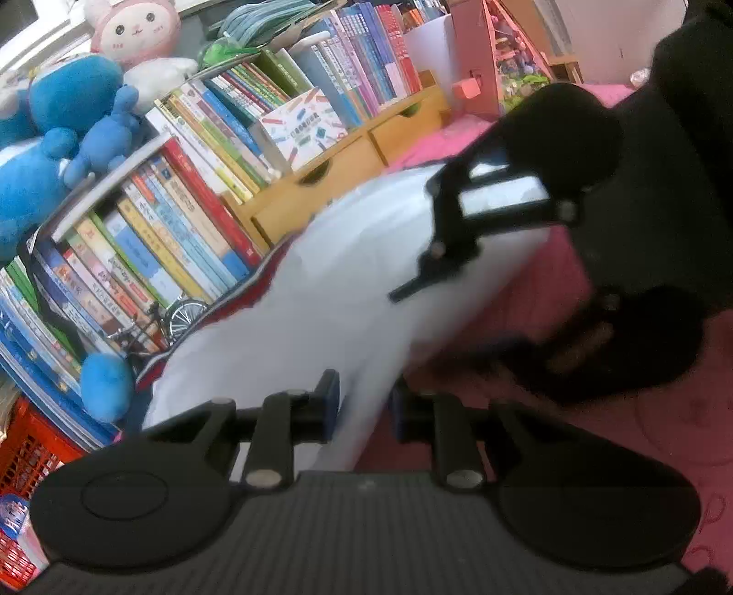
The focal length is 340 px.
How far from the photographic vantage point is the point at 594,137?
63mm

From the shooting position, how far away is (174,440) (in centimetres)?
7.3

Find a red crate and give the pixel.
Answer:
(23, 453)

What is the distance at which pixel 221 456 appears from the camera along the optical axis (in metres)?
0.07

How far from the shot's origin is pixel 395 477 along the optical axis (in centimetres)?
6.1

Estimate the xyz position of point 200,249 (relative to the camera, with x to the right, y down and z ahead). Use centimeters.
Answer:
(-21.2, -6.0, 40.0)

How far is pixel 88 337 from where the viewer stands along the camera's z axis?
0.31 metres

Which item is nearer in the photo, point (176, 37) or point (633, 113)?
point (633, 113)

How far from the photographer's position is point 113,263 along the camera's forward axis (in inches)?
13.38

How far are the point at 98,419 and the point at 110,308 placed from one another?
0.452ft

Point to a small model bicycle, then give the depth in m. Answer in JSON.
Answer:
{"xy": [174, 316], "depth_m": 0.379}

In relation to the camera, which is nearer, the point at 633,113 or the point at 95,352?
the point at 633,113

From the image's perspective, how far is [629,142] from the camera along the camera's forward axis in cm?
5.5

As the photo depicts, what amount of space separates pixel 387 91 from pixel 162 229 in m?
0.40

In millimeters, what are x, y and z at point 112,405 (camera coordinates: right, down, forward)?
(-269, 117, 275)

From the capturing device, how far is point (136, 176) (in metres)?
0.34

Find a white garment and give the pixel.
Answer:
[330, 293]

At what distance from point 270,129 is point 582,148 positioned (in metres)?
0.42

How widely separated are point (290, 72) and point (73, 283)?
0.42 meters
